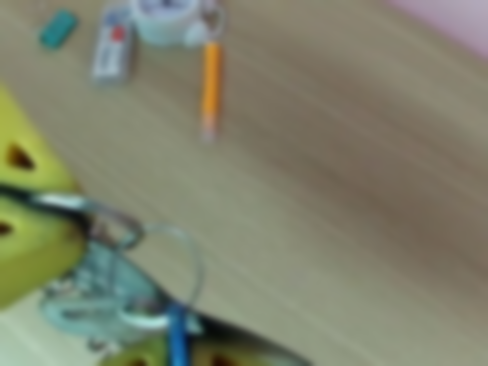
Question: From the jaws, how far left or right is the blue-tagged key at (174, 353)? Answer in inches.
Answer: left 0.1 in

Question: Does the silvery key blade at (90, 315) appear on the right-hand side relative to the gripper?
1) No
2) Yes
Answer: 1

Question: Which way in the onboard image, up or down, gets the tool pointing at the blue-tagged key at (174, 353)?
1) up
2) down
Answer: 1

